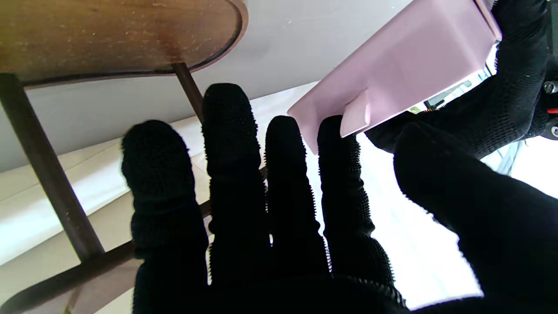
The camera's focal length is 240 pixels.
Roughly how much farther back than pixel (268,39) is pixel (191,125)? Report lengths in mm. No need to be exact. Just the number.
146

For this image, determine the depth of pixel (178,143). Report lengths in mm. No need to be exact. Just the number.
73

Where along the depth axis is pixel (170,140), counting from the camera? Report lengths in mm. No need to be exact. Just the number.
71

